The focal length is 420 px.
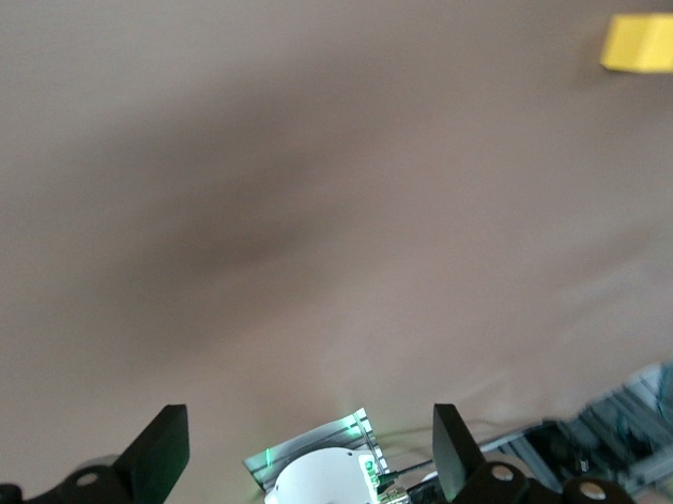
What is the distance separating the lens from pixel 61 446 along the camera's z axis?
19.66 inches

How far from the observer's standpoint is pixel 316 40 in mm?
374

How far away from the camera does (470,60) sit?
0.42 metres

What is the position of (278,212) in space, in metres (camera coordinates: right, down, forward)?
(-0.061, -0.042, 0.440)

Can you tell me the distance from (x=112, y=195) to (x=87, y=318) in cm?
14.2

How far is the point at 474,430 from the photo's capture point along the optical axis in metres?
0.75

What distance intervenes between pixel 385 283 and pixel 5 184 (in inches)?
15.68

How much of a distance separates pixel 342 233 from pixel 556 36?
1.016 ft

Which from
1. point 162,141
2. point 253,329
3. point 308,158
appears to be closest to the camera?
point 162,141

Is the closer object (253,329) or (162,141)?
(162,141)

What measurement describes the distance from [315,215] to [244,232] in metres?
0.08

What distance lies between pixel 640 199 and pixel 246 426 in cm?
64.4

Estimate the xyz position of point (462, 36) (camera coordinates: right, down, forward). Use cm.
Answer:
(12.5, -21.3, 40.9)

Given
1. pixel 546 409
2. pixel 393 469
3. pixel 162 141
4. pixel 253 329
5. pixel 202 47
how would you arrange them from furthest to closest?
pixel 546 409 → pixel 393 469 → pixel 253 329 → pixel 162 141 → pixel 202 47

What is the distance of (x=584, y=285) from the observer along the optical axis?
2.104 ft

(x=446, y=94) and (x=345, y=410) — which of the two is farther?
(x=345, y=410)

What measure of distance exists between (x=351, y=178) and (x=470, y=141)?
0.14 meters

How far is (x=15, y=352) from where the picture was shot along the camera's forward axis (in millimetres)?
428

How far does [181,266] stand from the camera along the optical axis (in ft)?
1.43

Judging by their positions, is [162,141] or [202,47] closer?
[202,47]

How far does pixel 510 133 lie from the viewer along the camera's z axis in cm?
47.6

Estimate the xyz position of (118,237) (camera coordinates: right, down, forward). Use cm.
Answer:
(-21.3, -1.5, 40.4)

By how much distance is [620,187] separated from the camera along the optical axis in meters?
0.56
